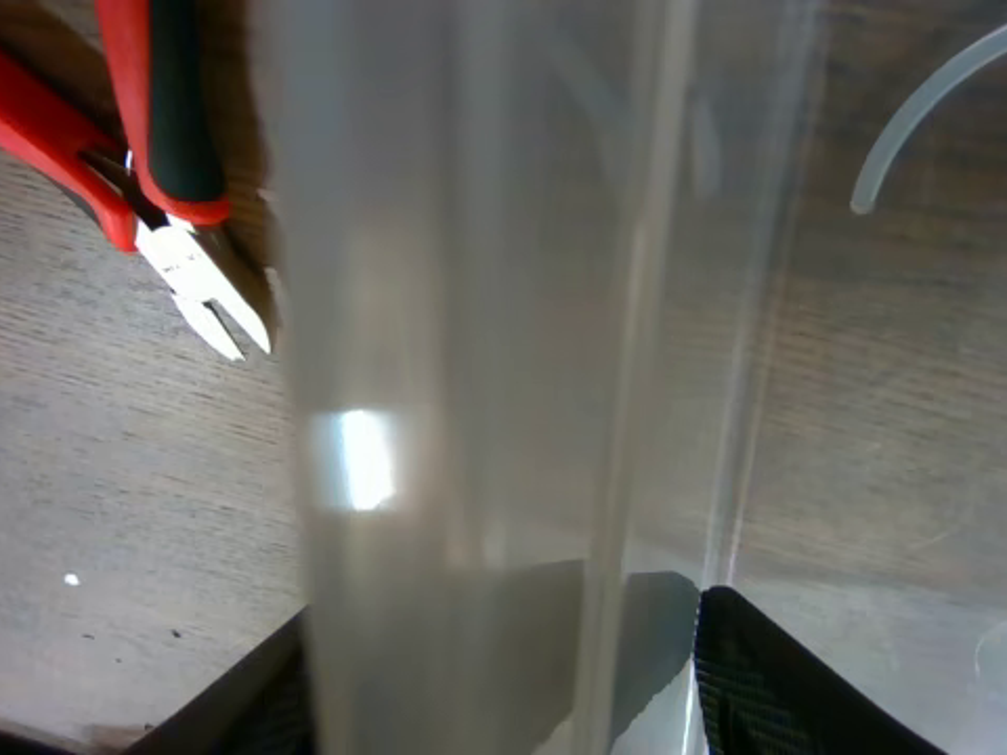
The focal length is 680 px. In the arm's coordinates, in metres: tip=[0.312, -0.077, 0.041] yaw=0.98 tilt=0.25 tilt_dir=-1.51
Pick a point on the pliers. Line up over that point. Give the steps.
Pliers: pixel (150, 196)
Where the gripper would land: (580, 403)
Gap right in the picture ≈ -0.072 m
Gap up in the picture ≈ 0.042 m
Picture right, in the arm's axes = (cos(yaw), sin(yaw)) = (cos(0.98), sin(0.98)) = (0.557, 0.830)
Picture up, in the arm's axes = (-sin(yaw), cos(yaw)) = (-0.830, 0.557)
Move = gap right × picture right + gap up × picture up = -0.072 × (0.557, 0.830) + 0.042 × (-0.830, 0.557) = (-0.075, -0.036) m
Target = tip + move = (0.312, -0.077) + (-0.075, -0.036) = (0.237, -0.113) m
Length of the move = √((-0.075)² + (-0.036)²) = 0.083 m
Lined up already (within 0.02 m)? 0.083 ≥ 0.02, so no
